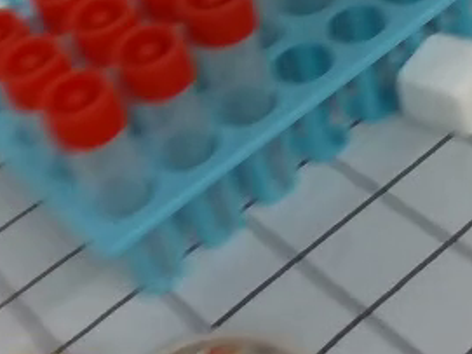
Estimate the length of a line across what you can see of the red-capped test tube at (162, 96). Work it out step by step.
Real size ~ 2.5 cm
Endpoints: (132, 107), (194, 86)
Apparent size = sqrt((194 - 132)**2 + (107 - 86)**2) = 65 px
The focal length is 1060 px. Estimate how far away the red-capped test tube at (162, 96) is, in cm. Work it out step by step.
Depth = focal length * real size / apparent size = 1060 * 2.5 / 65 = 40.8 cm
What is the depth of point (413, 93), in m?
0.485
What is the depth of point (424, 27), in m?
0.502
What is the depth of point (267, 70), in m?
0.442
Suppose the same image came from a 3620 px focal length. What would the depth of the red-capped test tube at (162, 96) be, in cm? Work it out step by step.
Depth = focal length * real size / apparent size = 3620 * 2.5 / 65 = 139.2 cm
